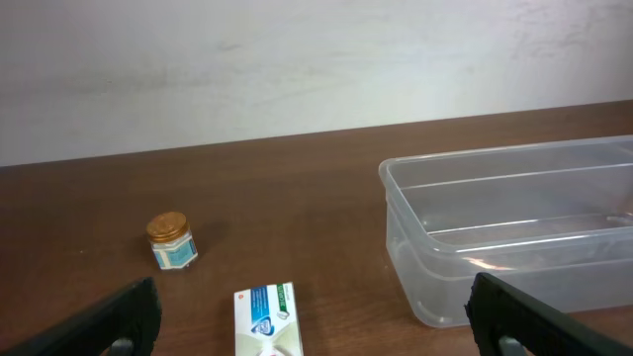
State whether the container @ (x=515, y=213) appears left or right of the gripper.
Right
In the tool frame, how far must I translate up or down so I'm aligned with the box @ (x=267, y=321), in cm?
13.7 centimeters down
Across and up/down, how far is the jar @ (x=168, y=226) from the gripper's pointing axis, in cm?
15.1 centimeters to the left, 11.3 centimeters down
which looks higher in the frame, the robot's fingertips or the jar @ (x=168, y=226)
The jar @ (x=168, y=226)
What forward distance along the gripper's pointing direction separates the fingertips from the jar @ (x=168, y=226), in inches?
7.8 inches
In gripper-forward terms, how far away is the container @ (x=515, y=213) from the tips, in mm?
225 millimeters
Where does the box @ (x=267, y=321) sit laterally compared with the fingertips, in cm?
3.9 centimeters to the left
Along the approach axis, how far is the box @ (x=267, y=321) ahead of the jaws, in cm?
10.4 centimeters
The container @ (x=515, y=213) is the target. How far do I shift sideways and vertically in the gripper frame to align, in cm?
21.5 centimeters to the right, 11.4 centimeters down
